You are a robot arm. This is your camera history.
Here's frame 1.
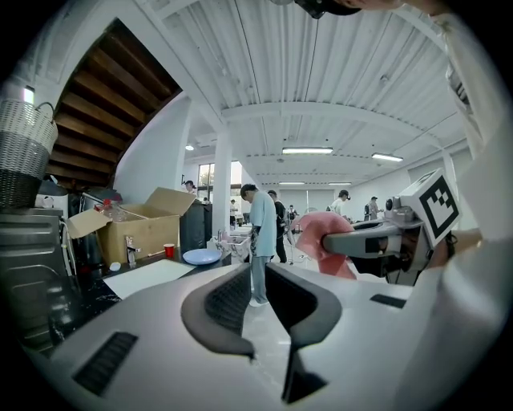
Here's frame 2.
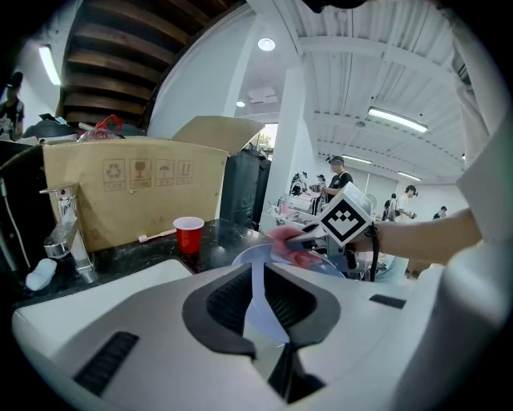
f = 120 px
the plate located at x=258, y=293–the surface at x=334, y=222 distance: 0.2 m.
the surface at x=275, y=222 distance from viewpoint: 0.9 m.
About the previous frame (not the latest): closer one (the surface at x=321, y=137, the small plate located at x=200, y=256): The small plate located at x=200, y=256.
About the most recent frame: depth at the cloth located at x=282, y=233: 0.3 m.
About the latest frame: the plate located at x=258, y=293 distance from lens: 0.2 m.
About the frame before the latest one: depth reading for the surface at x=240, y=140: 2.7 m.
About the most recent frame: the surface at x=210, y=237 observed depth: 0.4 m.
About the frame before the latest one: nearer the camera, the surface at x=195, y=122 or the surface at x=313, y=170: The surface at x=195, y=122.
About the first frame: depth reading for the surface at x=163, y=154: 1.2 m.
